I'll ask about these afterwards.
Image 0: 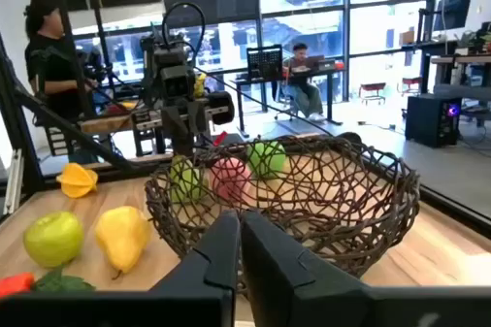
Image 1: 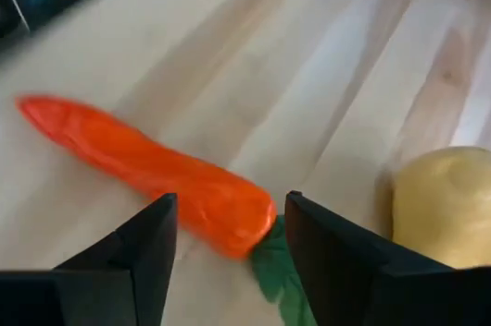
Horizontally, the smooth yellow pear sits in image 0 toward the left.
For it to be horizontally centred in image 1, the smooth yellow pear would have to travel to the left.
